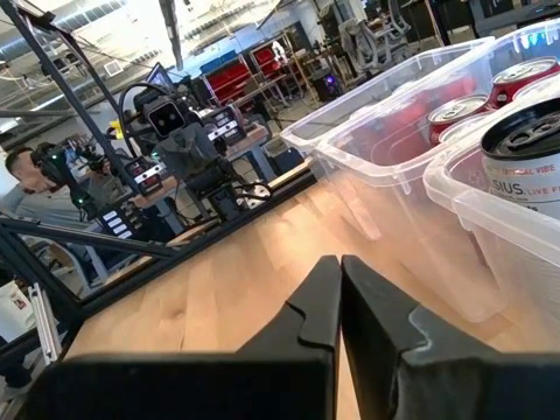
### I'd like the distance from the camera to the point at (8,48).
[A] 3.99 m [B] 5.68 m [C] 8.09 m [D] 2.80 m
[A]

### Which has the larger depth value, the point at (37,249) or the point at (26,75)?
[A] the point at (26,75) [B] the point at (37,249)
[A]

### depth from camera for the point at (229,29)
[A] 2.70 m [B] 1.62 m [C] 4.52 m
[C]

### So how much further back is the point at (449,109) than the point at (525,350), then?
[A] 0.07 m [B] 0.13 m
[B]

### Is it more than 0.8 m from the camera to the point at (538,36)?
[A] Yes [B] No
[B]

